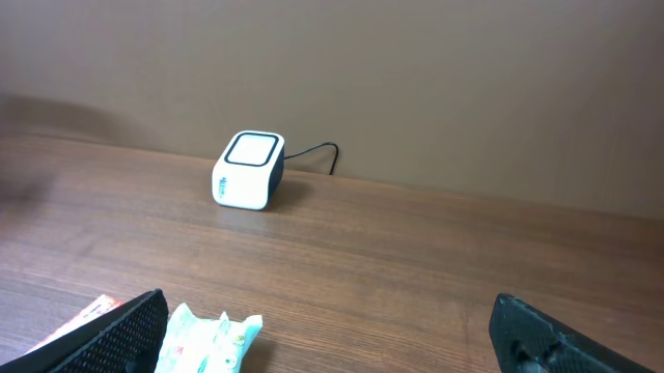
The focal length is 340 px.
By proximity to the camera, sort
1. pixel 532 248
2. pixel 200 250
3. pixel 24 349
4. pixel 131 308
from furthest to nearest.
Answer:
pixel 532 248 > pixel 200 250 > pixel 24 349 > pixel 131 308

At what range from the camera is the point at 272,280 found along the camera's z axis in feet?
1.23

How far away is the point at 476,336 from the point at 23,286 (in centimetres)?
46.0

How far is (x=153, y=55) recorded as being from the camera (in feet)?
2.05

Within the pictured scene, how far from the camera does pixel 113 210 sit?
488 mm

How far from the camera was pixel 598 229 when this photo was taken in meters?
0.51

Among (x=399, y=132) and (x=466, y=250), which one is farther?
(x=399, y=132)

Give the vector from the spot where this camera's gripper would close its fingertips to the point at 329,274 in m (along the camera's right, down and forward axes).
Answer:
(0.001, 0.068, 0.294)

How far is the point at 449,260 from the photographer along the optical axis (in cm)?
42.2

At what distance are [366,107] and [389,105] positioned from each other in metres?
0.04

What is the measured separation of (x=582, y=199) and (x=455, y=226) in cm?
25.5

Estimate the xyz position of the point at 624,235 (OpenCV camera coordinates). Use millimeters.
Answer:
(438, 75, 494)

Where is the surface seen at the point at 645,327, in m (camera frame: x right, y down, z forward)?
(0.319, 0.144, 0.337)

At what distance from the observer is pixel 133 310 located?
0.08 m

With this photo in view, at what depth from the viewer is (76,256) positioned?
39.3 cm

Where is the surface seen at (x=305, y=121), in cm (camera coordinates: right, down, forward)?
(-4.2, -11.6, 61.5)

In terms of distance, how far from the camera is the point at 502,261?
0.42 metres

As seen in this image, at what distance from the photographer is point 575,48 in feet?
1.56

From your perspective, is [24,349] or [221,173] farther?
[221,173]

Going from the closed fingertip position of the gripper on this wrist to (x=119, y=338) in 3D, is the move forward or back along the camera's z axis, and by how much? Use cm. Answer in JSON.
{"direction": "back", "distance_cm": 2.1}

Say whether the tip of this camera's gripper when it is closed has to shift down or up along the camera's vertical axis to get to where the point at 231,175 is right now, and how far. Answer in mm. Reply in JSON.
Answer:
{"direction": "up", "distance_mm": 49}

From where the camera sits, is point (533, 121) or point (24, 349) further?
point (533, 121)

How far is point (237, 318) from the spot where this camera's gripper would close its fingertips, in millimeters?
262

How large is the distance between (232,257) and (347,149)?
301mm

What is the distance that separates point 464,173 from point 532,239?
161mm

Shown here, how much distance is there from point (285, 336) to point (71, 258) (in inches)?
10.98

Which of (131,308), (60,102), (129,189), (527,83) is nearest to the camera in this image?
(131,308)
